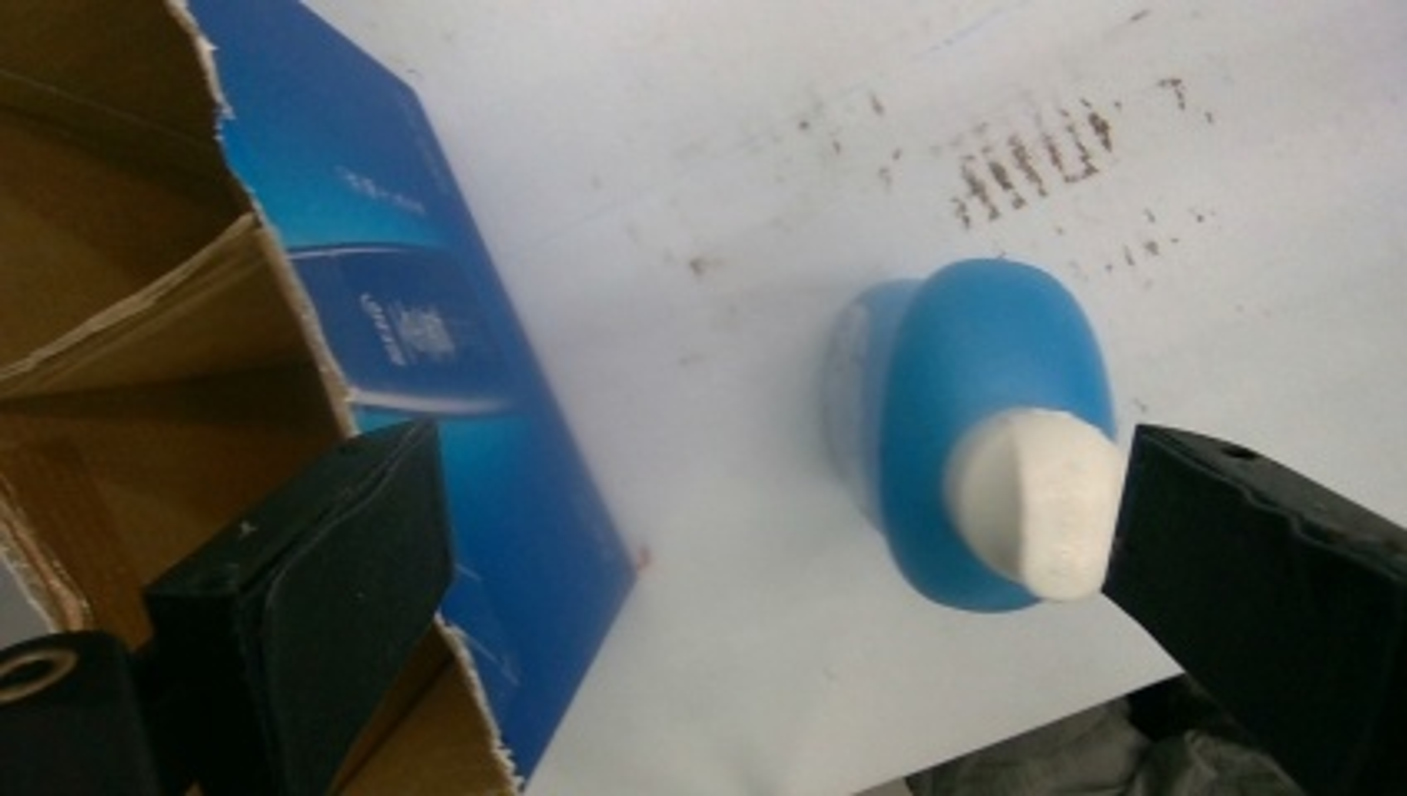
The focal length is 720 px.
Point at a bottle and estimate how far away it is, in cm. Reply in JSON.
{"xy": [970, 412], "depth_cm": 15.1}
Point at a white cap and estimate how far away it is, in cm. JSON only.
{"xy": [1033, 485], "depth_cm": 12.7}
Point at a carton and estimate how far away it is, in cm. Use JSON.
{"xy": [260, 310], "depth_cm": 21.8}
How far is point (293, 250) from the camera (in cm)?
17.2
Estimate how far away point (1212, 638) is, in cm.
7.9
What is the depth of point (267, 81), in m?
0.194
